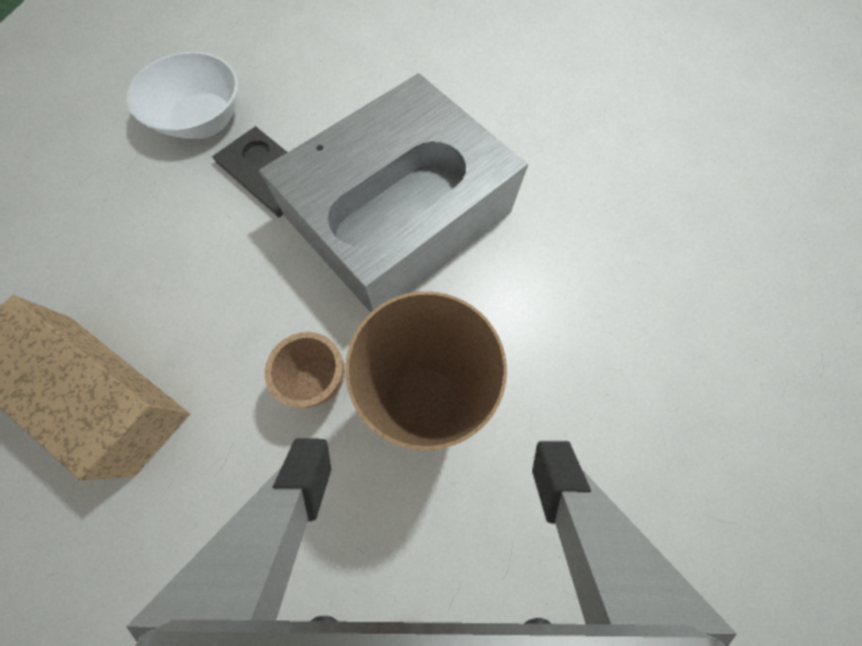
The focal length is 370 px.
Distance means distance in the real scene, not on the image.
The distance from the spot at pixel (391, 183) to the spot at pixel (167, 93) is 23.7cm.
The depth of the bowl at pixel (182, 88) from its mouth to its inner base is 2.5cm.
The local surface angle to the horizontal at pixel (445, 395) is 0°.
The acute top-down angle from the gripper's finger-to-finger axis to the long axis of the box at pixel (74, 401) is 34°.
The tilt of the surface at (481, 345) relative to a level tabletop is 88°.
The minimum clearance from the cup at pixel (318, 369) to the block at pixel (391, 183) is 3.6cm.
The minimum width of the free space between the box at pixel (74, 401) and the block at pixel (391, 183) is 13.6cm.
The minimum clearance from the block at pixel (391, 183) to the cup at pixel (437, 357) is 3.8cm.
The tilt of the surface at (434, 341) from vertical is 7°.
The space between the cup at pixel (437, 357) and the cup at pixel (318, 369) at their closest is 2.1cm.
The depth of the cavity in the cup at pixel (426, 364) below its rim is 10.4cm.
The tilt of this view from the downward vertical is 20°.
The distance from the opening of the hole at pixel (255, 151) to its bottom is 0.5cm.
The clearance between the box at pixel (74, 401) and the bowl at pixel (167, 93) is 15.7cm.
